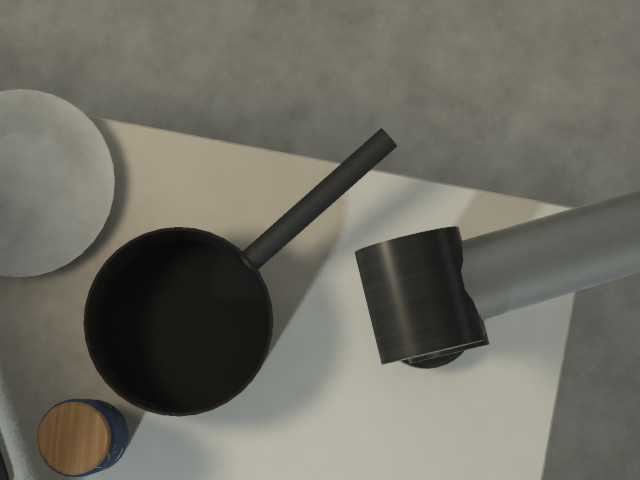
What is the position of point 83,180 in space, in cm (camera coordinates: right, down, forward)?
(-22.4, -5.6, 177.4)

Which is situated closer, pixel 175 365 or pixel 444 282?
pixel 444 282

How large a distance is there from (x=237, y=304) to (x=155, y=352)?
90 mm

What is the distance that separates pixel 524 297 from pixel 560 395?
1.302m

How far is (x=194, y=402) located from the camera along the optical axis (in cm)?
176.0

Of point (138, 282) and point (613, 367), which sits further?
point (613, 367)

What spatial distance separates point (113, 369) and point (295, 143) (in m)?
0.818

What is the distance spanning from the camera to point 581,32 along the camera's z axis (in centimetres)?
254.1

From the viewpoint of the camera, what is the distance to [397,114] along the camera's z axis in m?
2.528

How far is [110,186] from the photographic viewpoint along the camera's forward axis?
1758 mm

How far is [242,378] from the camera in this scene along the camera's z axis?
1762 mm

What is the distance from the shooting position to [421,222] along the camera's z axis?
178.1cm

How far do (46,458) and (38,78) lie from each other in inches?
40.06

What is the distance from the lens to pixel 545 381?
69.65 inches

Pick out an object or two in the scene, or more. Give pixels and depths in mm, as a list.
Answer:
- jar (82,437): 1607 mm

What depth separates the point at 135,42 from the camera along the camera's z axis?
2533 mm

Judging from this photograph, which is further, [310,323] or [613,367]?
[613,367]

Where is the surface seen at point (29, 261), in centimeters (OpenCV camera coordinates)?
(-27.3, 2.0, 175.8)
